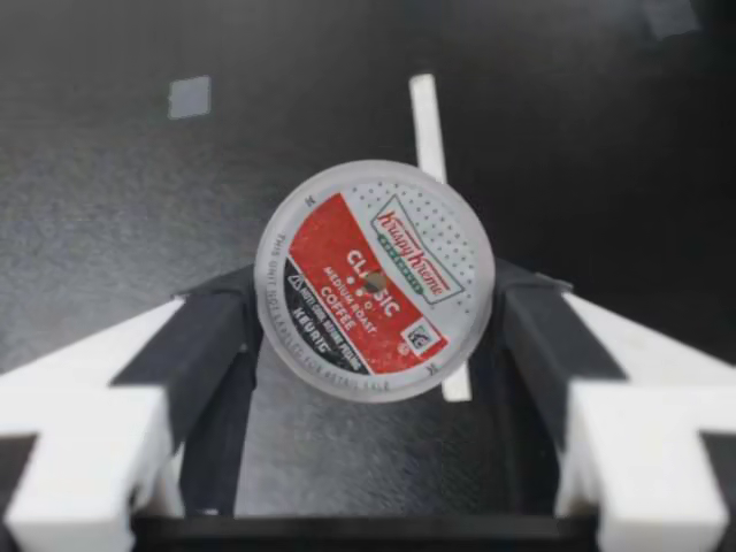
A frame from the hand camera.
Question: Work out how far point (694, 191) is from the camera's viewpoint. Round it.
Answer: About 28 centimeters

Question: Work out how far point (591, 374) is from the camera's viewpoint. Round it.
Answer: About 7 centimeters

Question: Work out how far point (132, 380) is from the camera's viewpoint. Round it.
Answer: About 7 centimeters

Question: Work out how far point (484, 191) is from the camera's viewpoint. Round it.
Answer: About 29 centimeters

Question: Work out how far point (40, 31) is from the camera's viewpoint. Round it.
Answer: About 38 centimeters

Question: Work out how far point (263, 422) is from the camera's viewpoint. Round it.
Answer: About 27 centimeters

